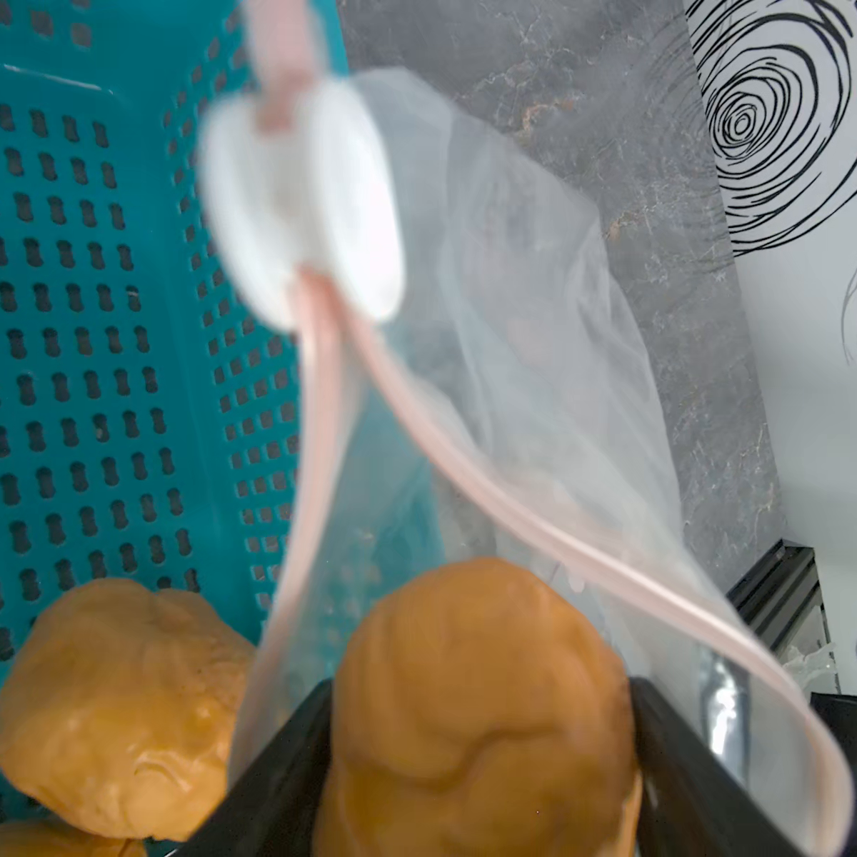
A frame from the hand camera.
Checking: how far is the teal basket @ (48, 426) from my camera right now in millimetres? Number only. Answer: 167
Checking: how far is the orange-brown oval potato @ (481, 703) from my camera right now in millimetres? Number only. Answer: 74
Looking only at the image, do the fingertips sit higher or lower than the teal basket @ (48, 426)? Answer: lower
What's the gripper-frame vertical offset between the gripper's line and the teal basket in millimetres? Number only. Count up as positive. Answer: 14
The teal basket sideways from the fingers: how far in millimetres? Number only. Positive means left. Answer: 150
